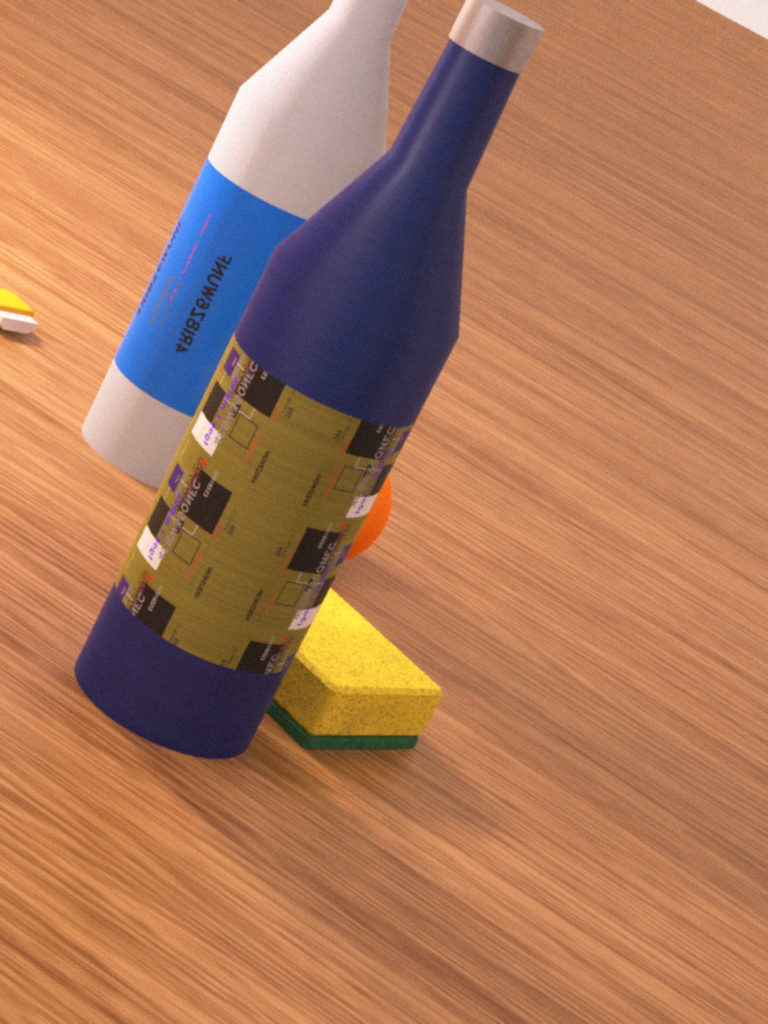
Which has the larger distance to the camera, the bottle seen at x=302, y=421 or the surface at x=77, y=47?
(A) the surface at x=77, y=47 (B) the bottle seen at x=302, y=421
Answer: A
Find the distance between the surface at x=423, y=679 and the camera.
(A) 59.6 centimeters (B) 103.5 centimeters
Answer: B
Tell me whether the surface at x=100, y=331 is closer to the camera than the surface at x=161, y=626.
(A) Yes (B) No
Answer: B
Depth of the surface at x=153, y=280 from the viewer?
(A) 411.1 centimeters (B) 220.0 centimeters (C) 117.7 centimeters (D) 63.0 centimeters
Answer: C
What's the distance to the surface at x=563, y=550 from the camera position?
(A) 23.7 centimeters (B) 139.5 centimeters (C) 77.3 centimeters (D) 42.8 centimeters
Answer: B
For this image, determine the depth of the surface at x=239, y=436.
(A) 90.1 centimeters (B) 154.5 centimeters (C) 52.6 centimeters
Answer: A
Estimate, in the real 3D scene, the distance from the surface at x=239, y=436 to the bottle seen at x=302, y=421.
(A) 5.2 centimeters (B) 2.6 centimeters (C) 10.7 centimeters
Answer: B
